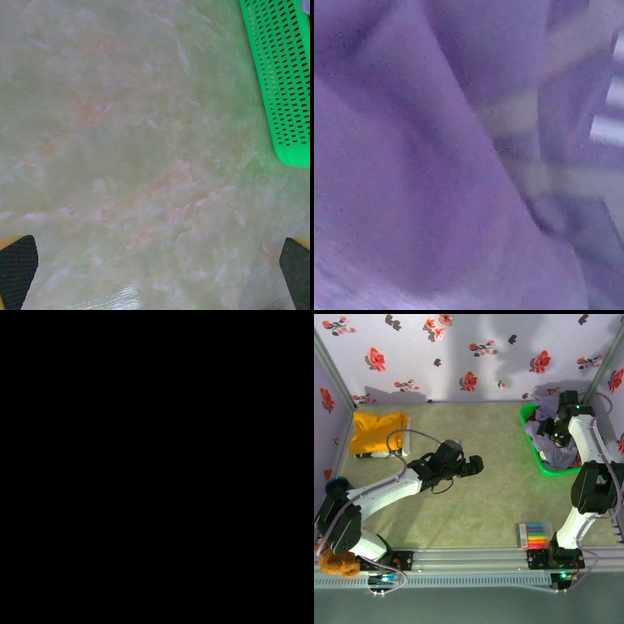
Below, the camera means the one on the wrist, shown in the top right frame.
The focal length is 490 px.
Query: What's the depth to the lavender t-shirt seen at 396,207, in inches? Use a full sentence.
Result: The distance from the camera to the lavender t-shirt seen at 396,207 is 4.4 in.
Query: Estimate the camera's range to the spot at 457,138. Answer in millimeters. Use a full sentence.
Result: The spot at 457,138 appears at a camera distance of 120 mm.
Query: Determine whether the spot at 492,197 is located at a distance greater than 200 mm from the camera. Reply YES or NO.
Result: NO
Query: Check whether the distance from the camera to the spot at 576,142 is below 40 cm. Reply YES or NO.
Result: YES
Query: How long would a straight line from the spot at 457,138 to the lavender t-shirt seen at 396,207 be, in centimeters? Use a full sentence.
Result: The estimated distance from the lavender t-shirt seen at 396,207 to the spot at 457,138 is 2.3 cm.
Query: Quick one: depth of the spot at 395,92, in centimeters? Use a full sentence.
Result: Looking through the camera, the spot at 395,92 is about 12.1 cm away.
